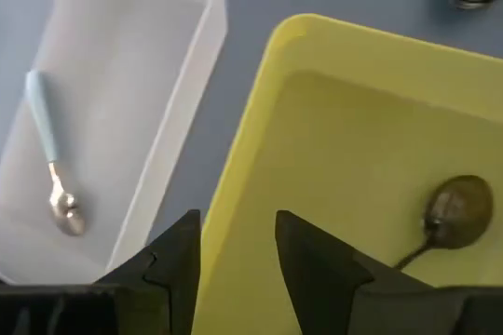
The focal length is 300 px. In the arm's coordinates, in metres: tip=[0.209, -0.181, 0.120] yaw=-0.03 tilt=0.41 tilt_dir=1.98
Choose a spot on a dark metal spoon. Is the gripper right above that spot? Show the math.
Dark metal spoon: at (455, 211)
Going straight down, the gripper lands at: (255, 198)
Gap right in the picture ≈ 0.132 m
Gap up in the picture ≈ -0.007 m
Picture right, in the arm's axes = (cos(yaw), sin(yaw)) = (cos(-0.03), sin(-0.03)) = (1.000, -0.030)
Picture up, in the arm's axes = (-sin(yaw), cos(yaw)) = (0.030, 1.000)
Move = gap right * picture right + gap up * picture up = 0.132 * (1.000, -0.030) + (-0.007) * (0.030, 1.000) = (0.132, -0.011) m
Goal = tip + move = (0.209, -0.181) + (0.132, -0.011) = (0.341, -0.192) m
Distance to move = sqrt(0.132^2 + (-0.011)^2) = 0.132 m
Lined up (within 0.02 m)? 0.132 >= 0.02, so no
